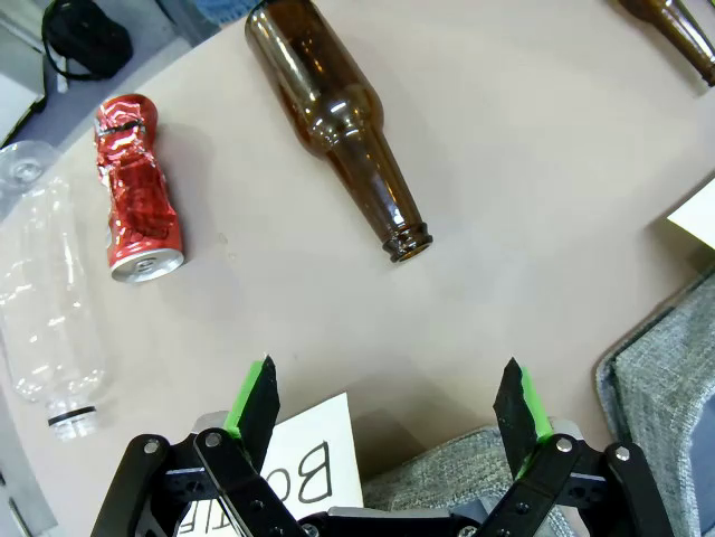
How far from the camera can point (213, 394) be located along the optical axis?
0.27 m

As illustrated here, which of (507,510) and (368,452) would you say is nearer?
(507,510)

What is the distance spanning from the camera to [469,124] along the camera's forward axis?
24.8 centimetres

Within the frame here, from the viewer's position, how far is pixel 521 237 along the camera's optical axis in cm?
24.0

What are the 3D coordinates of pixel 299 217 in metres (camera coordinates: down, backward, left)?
(-0.049, -0.269, 0.045)

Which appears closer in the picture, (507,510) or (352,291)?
(507,510)

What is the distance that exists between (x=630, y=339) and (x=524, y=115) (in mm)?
163

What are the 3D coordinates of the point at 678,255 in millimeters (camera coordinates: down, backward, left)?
(-23, -219, -216)

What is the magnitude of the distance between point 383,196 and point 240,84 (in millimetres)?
162

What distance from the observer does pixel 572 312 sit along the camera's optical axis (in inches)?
9.13

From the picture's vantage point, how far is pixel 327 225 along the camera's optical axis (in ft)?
0.87

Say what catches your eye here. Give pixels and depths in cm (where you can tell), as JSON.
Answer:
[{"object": "red can", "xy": [136, 189], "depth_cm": 23.9}, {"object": "clear plastic bottle", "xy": [45, 302]}]

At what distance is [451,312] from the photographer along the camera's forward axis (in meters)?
0.25

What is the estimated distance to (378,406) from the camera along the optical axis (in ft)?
0.82

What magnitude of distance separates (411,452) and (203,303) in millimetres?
179

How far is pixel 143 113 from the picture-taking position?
24.9 cm

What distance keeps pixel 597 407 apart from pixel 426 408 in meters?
0.11
